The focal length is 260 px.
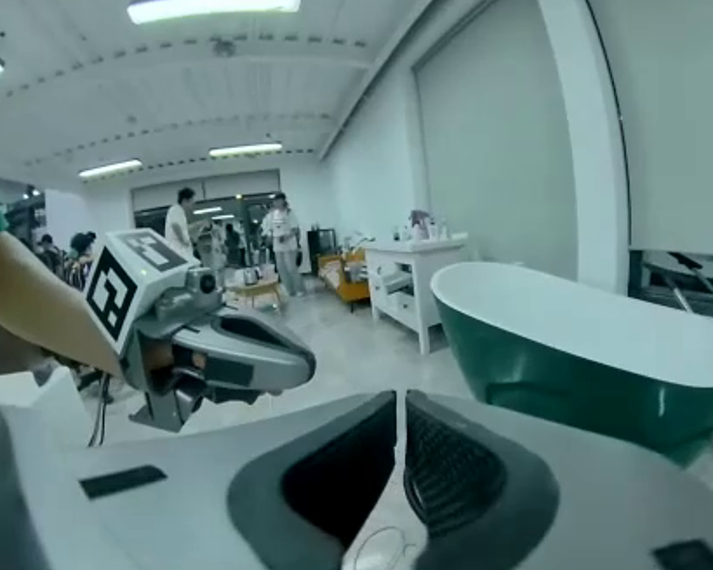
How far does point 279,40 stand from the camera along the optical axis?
194.0 centimetres

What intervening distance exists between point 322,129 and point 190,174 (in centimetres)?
279.8

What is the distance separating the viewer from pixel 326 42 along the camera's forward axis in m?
2.054

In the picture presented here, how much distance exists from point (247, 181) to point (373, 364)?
458.4cm

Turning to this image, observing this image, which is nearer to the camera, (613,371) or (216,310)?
(216,310)

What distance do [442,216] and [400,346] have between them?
121.7cm

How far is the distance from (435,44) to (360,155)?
1.861m

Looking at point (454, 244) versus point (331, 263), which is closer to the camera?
point (454, 244)

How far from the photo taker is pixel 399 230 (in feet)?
8.276

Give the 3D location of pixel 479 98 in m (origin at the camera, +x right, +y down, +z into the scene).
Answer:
(0.858, -1.375, 1.508)

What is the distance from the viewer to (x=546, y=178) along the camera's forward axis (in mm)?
1200

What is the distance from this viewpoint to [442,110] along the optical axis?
1924 millimetres

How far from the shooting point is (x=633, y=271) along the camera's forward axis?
875mm

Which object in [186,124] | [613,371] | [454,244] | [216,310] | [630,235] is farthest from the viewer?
[186,124]

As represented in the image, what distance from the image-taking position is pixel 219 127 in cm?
368.4

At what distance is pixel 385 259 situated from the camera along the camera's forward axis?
2095 millimetres

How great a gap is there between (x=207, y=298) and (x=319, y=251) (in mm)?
5184

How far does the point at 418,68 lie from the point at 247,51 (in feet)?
5.466

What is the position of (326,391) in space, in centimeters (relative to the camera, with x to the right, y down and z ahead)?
(-19.5, 65.1, 157.9)

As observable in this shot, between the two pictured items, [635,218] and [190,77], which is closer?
[635,218]

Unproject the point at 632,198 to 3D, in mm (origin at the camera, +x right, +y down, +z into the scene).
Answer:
(1262, -385, 775)

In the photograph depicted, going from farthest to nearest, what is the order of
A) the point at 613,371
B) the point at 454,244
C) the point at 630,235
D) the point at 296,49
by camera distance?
the point at 296,49
the point at 454,244
the point at 630,235
the point at 613,371

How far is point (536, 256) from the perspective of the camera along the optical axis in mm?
1397
